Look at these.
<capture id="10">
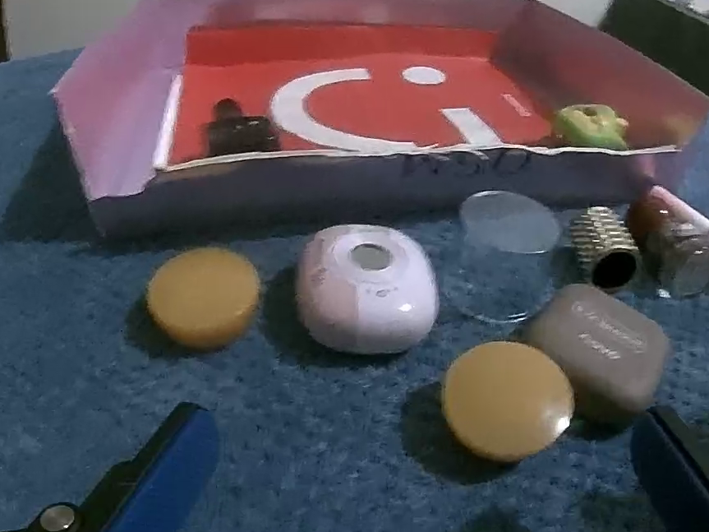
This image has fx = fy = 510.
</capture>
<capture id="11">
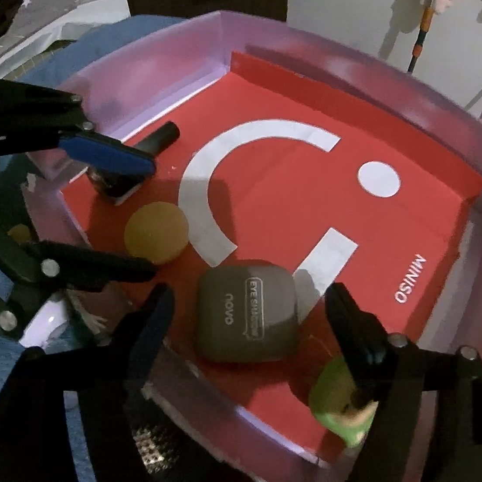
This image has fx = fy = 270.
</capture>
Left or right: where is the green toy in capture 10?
right

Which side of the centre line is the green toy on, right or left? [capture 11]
right

